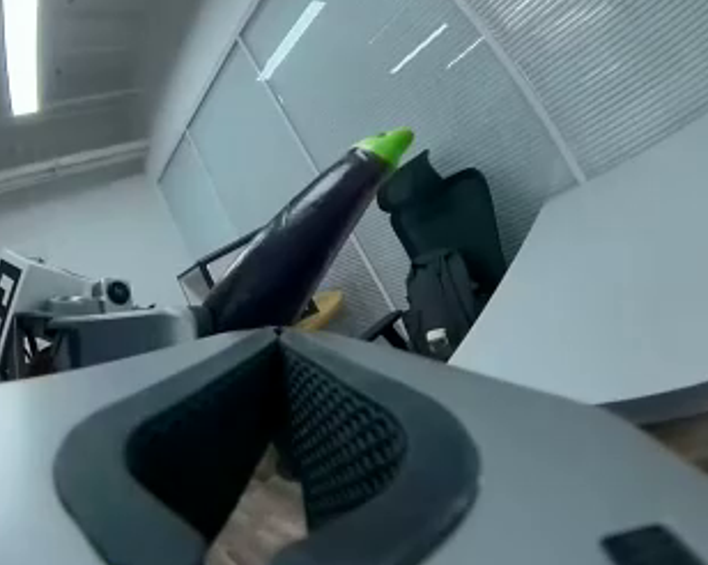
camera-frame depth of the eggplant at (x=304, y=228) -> The camera is 15.3 cm from the eggplant at (x=304, y=228).
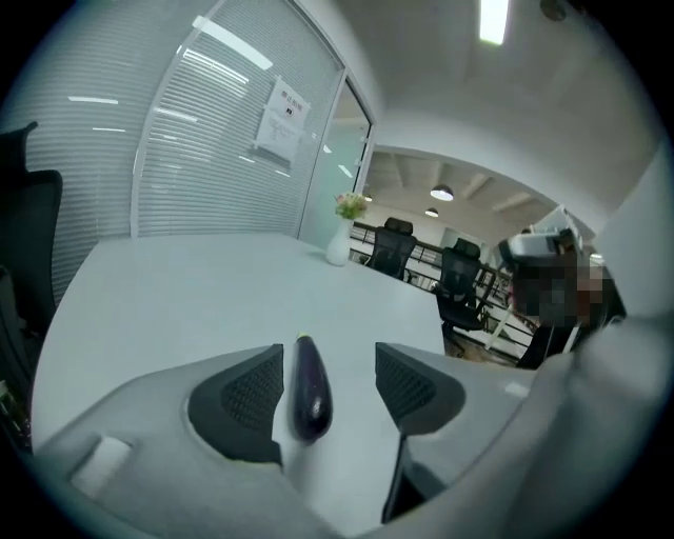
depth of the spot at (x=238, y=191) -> The camera is 75.6 cm from the spot at (x=238, y=191).
